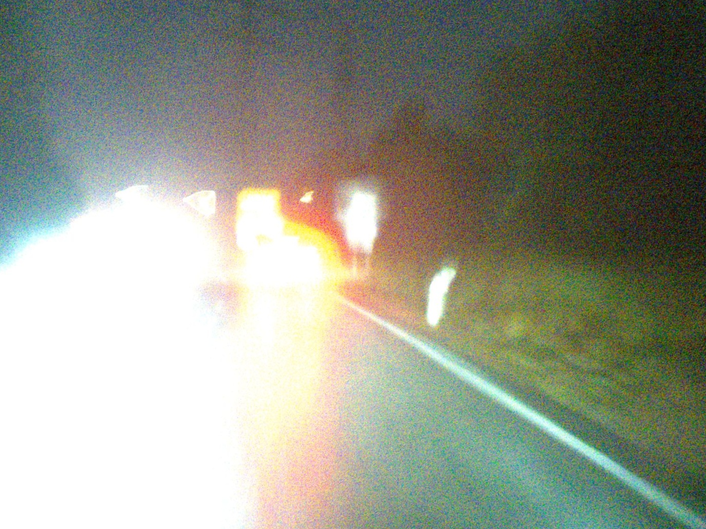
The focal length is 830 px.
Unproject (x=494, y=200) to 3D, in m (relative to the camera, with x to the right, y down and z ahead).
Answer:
(5.24, -2.27, 31.07)

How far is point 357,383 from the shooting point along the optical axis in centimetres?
939

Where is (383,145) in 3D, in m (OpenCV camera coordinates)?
(1.32, -4.88, 35.84)

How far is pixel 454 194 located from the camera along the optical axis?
1569 inches

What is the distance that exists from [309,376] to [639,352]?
6103 millimetres

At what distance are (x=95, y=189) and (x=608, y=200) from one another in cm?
5451

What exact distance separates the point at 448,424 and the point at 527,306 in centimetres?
1307

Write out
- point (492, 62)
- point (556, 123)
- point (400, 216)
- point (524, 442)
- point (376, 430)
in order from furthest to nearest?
1. point (400, 216)
2. point (492, 62)
3. point (556, 123)
4. point (376, 430)
5. point (524, 442)

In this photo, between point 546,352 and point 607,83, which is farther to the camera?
point 607,83

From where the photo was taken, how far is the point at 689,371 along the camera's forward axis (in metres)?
11.7

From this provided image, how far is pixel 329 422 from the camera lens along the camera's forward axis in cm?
726

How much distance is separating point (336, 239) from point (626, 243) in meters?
18.1

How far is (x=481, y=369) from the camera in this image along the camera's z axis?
10.3m

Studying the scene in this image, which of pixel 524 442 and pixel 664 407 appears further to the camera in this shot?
pixel 664 407

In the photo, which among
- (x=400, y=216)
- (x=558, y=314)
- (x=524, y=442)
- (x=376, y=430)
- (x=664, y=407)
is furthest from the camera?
(x=400, y=216)

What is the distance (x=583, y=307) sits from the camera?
17.7 metres

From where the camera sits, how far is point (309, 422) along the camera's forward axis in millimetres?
7208

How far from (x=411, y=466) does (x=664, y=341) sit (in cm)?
850

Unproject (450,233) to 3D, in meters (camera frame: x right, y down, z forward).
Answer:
(4.14, -1.27, 35.63)

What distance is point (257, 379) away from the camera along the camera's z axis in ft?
31.7

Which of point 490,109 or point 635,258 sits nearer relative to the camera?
point 635,258

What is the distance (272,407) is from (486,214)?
930 inches

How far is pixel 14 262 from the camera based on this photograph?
33.6m
